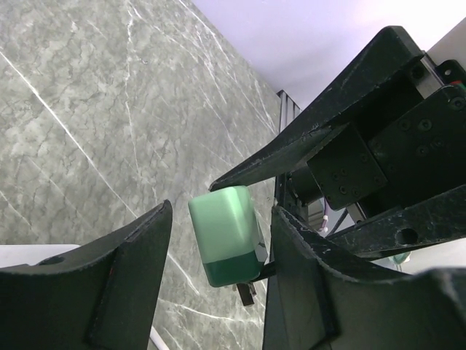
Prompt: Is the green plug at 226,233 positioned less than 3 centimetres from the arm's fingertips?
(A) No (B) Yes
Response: B

